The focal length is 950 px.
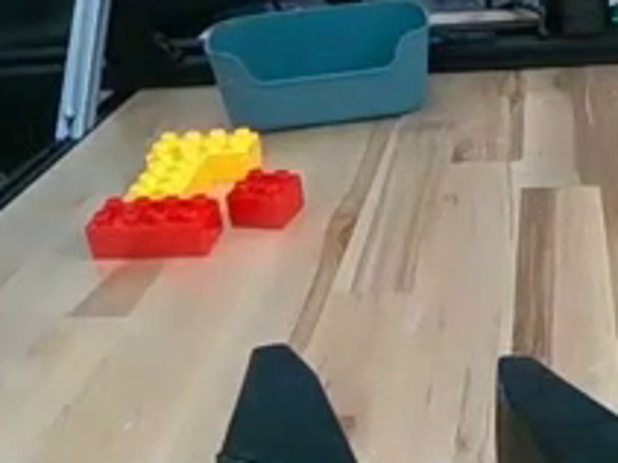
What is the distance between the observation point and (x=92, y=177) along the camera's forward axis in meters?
0.638

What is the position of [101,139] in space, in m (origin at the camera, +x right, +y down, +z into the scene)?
(-0.146, -0.066, 0.704)

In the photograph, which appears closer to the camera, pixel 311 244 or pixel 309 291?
pixel 309 291

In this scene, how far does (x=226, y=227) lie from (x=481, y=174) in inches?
5.96

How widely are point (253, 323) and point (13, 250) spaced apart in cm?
17.8

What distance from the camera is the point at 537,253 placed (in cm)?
46.2

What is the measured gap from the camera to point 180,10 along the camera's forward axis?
81.3 cm

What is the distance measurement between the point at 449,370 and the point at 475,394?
0.065ft

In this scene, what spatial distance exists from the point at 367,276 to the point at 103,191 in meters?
0.220

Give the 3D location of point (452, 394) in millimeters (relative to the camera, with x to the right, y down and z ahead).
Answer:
(57, 64, 370)

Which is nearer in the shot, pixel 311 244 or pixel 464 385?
pixel 464 385

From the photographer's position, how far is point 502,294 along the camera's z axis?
43.0 centimetres

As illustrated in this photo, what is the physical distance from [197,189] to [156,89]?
0.865ft

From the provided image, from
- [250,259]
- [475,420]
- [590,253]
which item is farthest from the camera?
[250,259]

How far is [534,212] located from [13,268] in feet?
0.922

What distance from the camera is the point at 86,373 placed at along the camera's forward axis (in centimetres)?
42.4

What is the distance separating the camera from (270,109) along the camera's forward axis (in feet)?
2.151

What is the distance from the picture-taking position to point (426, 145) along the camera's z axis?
61.2 centimetres

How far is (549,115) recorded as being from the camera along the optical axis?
627 mm

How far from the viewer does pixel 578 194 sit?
20.20 inches

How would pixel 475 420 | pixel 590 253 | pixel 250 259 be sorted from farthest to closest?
pixel 250 259
pixel 590 253
pixel 475 420

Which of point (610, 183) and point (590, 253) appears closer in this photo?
point (590, 253)

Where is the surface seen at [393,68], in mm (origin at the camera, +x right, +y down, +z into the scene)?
(59, -110, 644)
